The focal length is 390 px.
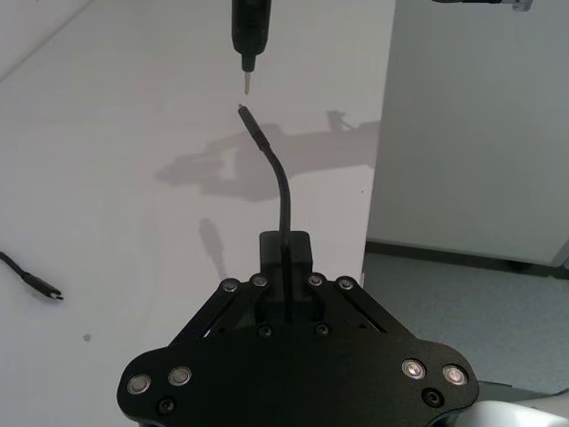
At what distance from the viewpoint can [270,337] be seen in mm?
112

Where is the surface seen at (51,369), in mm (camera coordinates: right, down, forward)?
(-149, 100, 242)

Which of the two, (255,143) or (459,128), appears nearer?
(255,143)

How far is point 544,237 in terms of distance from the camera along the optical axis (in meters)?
1.20

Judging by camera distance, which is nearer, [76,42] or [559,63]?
[76,42]

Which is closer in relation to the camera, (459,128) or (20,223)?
(20,223)

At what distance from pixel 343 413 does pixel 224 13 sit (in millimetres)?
627

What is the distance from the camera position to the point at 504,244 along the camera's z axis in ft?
4.11

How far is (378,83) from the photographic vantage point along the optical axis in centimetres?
43.1

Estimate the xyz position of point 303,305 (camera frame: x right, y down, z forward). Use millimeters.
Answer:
(7, 34, 147)

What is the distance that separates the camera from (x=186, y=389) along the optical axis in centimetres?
9.7

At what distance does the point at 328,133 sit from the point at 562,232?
111.5cm

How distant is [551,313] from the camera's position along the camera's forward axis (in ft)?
4.05

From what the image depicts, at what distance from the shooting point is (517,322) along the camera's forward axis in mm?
1216

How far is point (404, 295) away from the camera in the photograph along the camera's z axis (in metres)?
1.30

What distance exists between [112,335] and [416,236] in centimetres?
119.1

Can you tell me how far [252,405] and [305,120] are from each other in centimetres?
33.4
